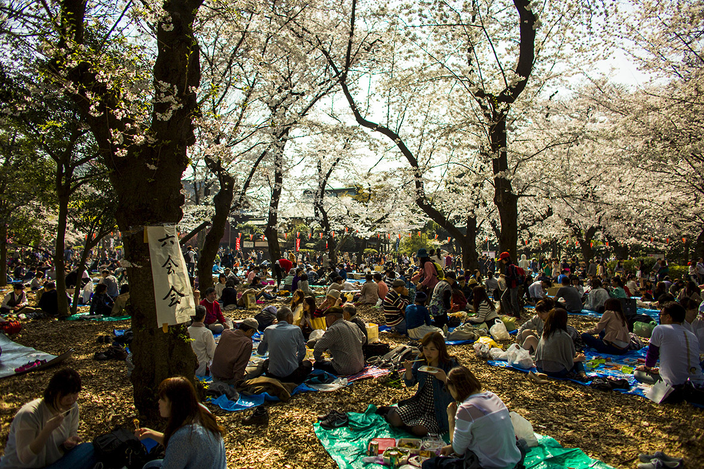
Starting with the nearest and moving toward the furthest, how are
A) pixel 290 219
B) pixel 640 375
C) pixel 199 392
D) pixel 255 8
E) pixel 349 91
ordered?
pixel 199 392 < pixel 640 375 < pixel 255 8 < pixel 349 91 < pixel 290 219

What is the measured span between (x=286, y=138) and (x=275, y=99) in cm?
184

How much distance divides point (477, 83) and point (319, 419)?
10066mm

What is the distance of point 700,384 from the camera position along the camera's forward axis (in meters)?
4.81

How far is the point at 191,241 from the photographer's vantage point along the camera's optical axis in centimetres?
4422

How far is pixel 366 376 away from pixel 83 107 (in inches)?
181

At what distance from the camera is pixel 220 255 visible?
32750 millimetres

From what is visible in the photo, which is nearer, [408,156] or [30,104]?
[30,104]

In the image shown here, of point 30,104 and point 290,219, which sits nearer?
point 30,104

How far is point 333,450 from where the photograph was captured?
152 inches

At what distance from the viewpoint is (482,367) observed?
6.43m

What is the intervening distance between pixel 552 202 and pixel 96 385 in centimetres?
1835

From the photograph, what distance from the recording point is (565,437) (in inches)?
161

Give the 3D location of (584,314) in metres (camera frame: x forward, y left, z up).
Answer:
(11.09, -6.07, -2.10)

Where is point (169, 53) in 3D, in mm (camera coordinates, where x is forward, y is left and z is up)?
(4305, 1845, 1830)

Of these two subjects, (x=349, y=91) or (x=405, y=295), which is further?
(x=349, y=91)

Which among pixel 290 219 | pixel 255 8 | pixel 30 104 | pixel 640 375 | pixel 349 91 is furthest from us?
pixel 290 219

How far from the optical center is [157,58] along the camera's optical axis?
4336 millimetres

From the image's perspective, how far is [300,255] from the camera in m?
34.2

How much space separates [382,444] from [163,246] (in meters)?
2.72

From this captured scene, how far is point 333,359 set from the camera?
19.8 ft

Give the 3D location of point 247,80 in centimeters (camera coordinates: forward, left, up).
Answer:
(1216, 300, 440)

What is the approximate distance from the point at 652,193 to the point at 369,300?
43.4ft
